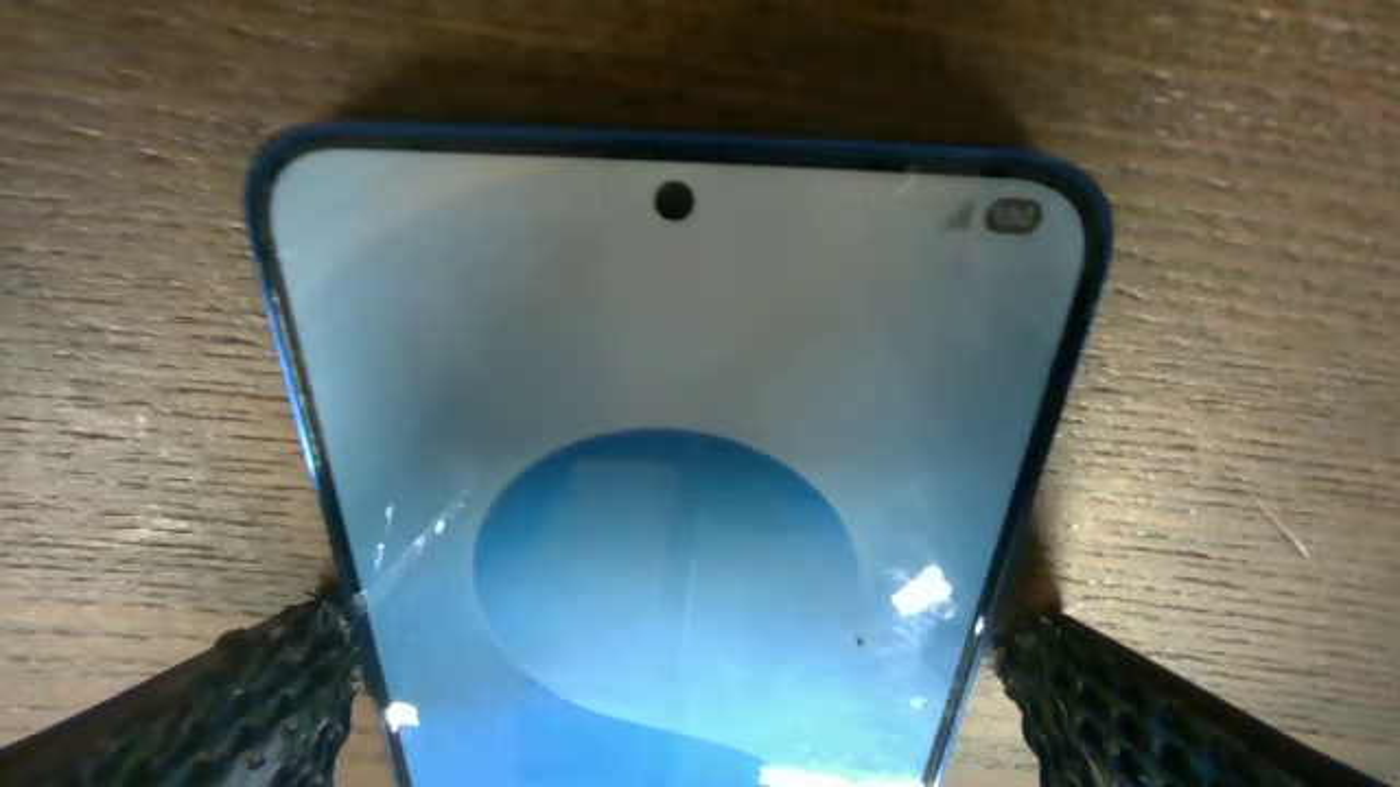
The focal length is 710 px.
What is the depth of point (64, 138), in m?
0.067
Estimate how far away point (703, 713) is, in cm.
9.0
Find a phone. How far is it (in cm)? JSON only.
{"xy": [679, 357], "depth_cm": 6.6}
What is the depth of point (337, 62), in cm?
6.3
